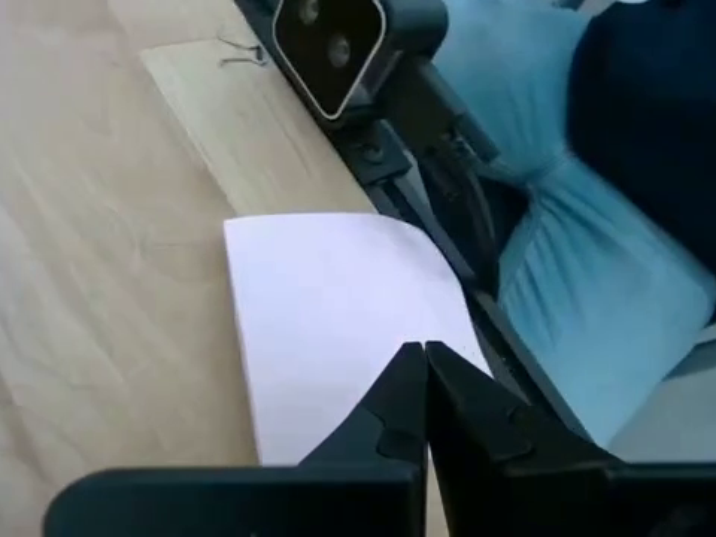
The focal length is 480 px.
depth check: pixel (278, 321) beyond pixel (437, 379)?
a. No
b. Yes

b. Yes

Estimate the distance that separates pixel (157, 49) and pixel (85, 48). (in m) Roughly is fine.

0.02 m

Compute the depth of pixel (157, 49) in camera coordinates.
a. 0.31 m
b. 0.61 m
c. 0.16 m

c. 0.16 m

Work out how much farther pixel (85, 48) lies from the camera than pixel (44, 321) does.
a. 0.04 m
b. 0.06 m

a. 0.04 m

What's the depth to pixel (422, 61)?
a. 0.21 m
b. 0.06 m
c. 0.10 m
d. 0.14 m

d. 0.14 m

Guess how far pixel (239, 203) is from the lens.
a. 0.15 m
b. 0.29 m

a. 0.15 m

